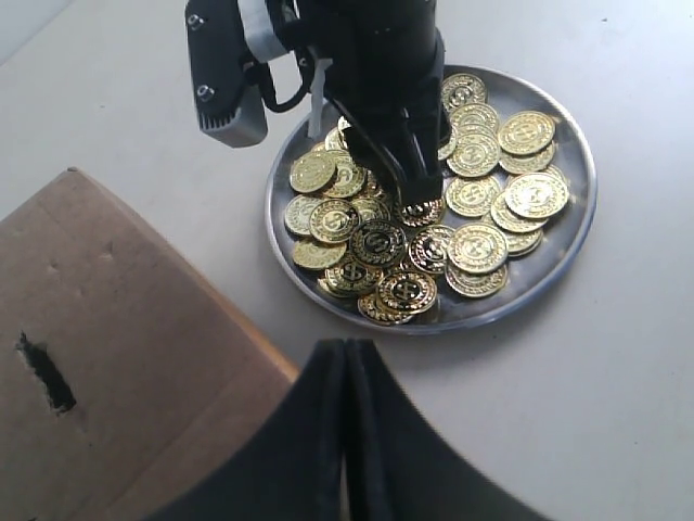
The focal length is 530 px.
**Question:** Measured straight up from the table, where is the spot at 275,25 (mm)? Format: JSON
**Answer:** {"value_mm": 147}

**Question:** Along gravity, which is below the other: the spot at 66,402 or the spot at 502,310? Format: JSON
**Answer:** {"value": "spot at 502,310"}

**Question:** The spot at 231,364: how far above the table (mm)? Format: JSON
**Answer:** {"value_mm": 106}

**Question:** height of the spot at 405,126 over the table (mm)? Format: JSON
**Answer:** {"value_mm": 86}

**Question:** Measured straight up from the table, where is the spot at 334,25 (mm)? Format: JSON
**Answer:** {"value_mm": 144}

